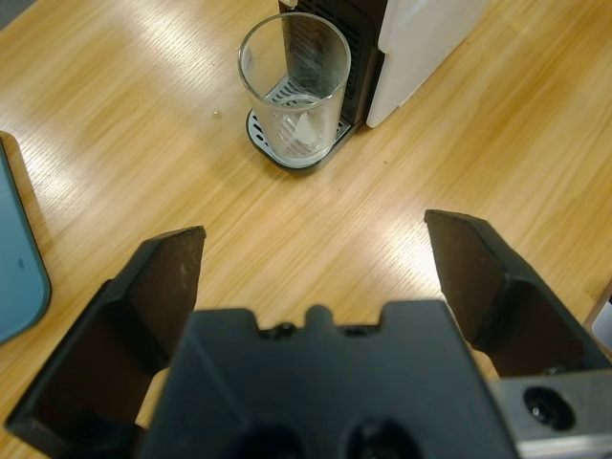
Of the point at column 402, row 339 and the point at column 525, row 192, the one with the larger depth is the point at column 525, row 192.
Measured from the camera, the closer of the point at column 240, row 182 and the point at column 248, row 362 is the point at column 248, row 362.
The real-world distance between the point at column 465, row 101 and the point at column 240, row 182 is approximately 0.251 m.
